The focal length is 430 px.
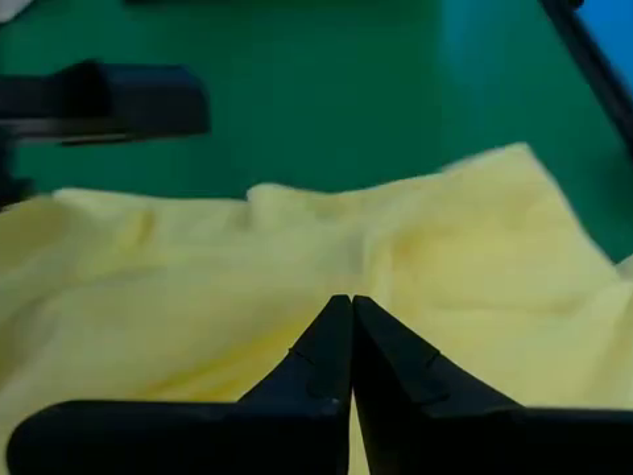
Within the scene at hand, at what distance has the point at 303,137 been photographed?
26.6 centimetres

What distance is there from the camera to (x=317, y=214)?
0.233 m

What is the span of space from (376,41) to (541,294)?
0.205 m

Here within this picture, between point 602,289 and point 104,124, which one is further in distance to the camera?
point 602,289

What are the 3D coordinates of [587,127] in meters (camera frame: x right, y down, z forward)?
(0.166, -0.067, 0.268)

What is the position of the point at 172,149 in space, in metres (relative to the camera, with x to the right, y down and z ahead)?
(-0.092, -0.055, 0.266)

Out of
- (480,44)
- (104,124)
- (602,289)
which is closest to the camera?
(104,124)

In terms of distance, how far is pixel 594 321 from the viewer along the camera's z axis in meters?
0.204

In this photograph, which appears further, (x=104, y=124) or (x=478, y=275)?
(x=478, y=275)

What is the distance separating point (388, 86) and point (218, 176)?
0.128 m

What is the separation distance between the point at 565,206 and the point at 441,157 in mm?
71

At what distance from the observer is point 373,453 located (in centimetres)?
8.1

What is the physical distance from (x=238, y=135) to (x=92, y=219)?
0.100 m

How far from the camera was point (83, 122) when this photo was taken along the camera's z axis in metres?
0.122

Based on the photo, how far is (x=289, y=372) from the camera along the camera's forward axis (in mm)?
65

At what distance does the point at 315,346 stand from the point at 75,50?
342mm

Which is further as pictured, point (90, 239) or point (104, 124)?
point (90, 239)

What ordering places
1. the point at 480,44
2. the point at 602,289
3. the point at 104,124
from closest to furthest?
the point at 104,124, the point at 602,289, the point at 480,44

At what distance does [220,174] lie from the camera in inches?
10.02

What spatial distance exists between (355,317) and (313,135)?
194mm

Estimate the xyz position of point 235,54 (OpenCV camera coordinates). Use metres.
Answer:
(-0.059, -0.132, 0.307)

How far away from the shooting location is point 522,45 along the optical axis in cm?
30.4

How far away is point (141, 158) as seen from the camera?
26.2 centimetres
